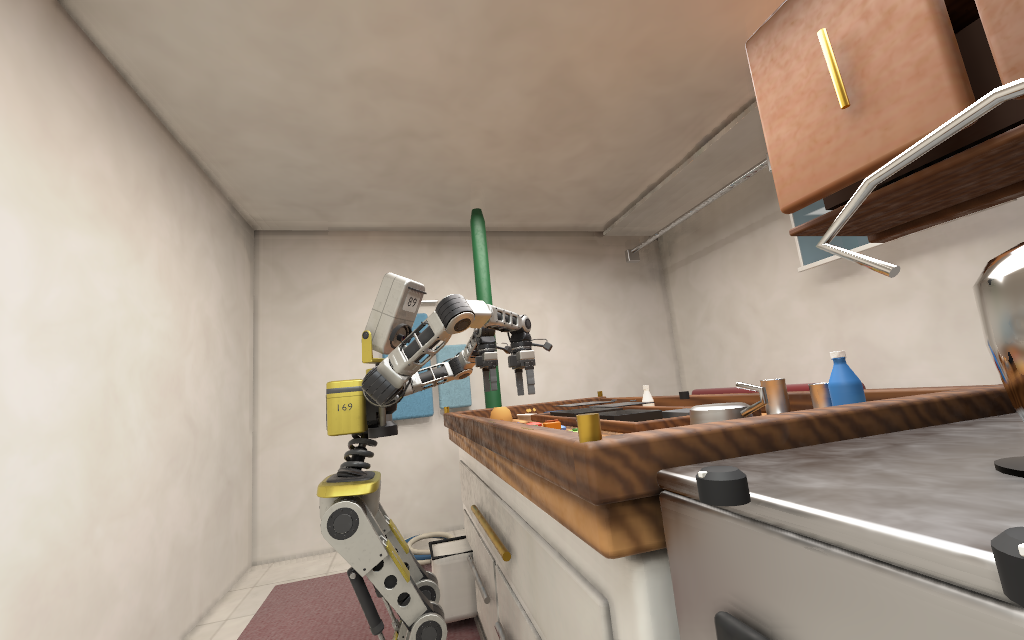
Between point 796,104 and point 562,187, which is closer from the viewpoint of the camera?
point 796,104

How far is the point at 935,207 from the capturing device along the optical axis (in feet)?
4.984

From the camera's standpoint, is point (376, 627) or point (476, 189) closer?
point (376, 627)

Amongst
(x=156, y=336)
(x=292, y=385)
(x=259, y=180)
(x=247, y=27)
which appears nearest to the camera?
(x=247, y=27)

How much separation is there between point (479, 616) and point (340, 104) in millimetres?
2615

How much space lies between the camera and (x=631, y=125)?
266.7 cm

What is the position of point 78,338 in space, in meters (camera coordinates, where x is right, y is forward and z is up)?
(-1.610, 1.581, -0.069)

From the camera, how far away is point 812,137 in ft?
4.847

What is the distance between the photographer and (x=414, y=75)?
2.087m

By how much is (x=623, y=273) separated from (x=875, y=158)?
3133 mm

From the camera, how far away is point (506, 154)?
112.30 inches

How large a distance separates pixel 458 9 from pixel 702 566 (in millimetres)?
2062

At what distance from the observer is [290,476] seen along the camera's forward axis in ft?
10.965

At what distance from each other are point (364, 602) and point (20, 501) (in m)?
1.140

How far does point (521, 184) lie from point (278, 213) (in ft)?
6.340

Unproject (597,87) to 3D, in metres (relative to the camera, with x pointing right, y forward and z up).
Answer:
(0.461, 2.297, 1.254)

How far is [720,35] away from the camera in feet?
6.645

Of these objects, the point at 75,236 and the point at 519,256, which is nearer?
the point at 75,236

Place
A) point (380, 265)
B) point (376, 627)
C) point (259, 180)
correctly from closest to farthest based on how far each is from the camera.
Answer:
point (376, 627) < point (259, 180) < point (380, 265)

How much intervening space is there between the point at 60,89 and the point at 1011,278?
8.554ft

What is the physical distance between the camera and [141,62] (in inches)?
73.27

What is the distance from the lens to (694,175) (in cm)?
326.2

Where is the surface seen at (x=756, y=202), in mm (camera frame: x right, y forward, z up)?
(1914, 3332, 920)
